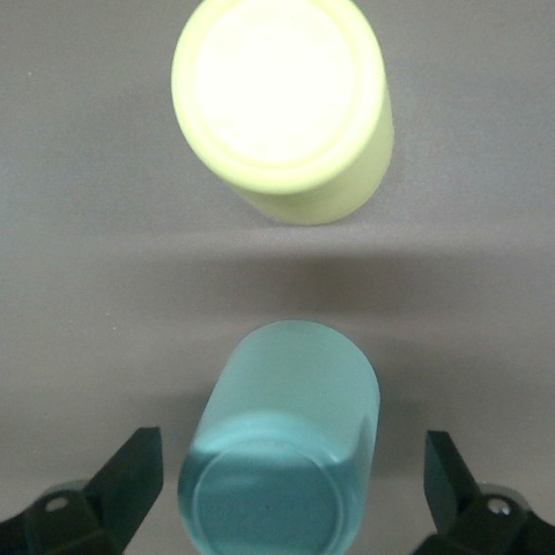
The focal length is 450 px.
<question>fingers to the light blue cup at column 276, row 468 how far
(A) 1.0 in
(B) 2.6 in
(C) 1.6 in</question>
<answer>(C) 1.6 in</answer>
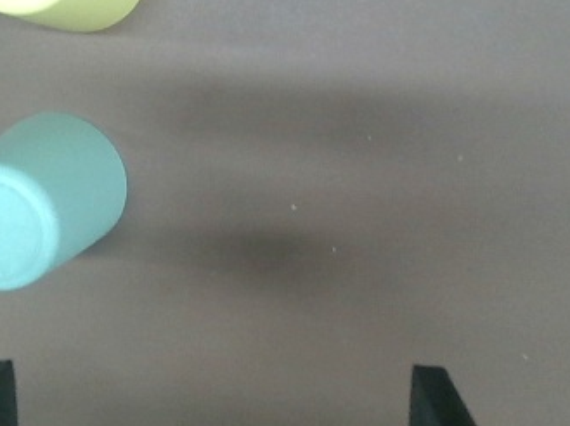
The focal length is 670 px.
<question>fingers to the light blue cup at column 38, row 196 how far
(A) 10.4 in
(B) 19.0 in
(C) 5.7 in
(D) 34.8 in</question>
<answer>(C) 5.7 in</answer>
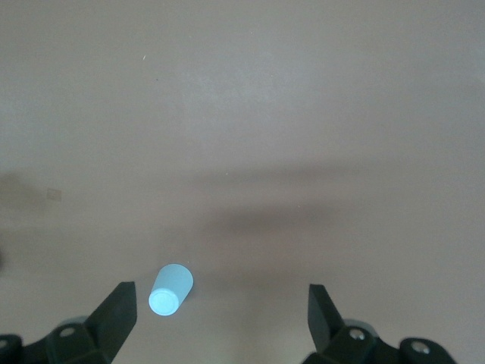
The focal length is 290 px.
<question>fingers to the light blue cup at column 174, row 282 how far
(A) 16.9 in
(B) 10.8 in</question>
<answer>(A) 16.9 in</answer>
